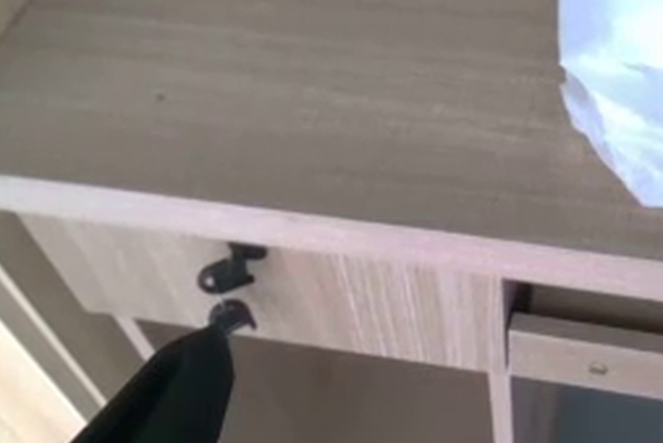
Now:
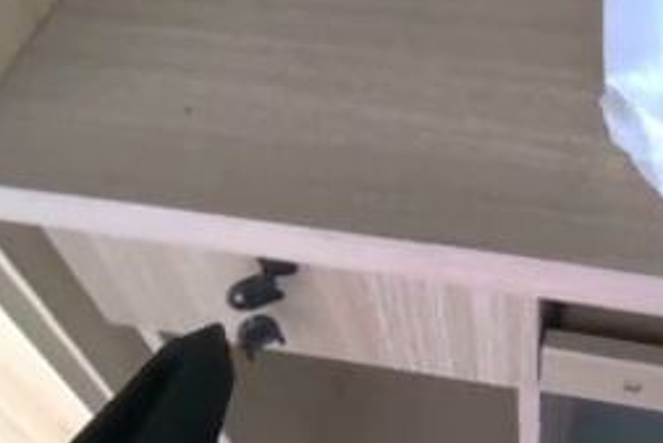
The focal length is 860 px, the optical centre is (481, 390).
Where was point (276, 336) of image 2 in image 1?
[247, 321]
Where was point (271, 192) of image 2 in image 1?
[239, 176]
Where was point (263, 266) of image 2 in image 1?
[233, 249]
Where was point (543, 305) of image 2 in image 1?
[508, 286]
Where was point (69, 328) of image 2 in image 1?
[47, 317]
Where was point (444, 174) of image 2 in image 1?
[408, 158]
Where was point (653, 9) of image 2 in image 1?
out of view
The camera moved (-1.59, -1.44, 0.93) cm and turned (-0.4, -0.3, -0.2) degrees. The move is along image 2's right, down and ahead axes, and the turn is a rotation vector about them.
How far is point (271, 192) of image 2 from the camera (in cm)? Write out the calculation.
In image 1: (239, 176)
Lens distortion: small
Corrected for the turn = (239, 176) rotated by (0.4, 0.3, 0.2) degrees = (244, 169)
Disparity in x = 244 - 271 = -27 px
Pixels from centre = 244 - 481 = -237 px
Depth = (focal length × move right - pixels from centre × move ahead) / disparity = (860 × (-1.59) - (-237) × 0.93) / (-27) = (-1367.4 - (-220.41)) / (-27) = -1146.99 / (-27) = 42.5 cm
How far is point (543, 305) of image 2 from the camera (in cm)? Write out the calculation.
In image 1: (508, 286)
Lens distortion: small
Corrected for the turn = (508, 286) rotated by (0.4, 0.3, 0.2) degrees = (513, 280)
Disparity in x = 513 - 543 = -30 px
Pixels from centre = 513 - 481 = 32 px
Depth = (focal length × move right - pixels from centre × move ahead) / disparity = (860 × (-1.59) - 32 × 0.93) / (-30) = (-1367.4 - 29.76) / (-30) = -1397.16 / (-30) = 46.6 cm
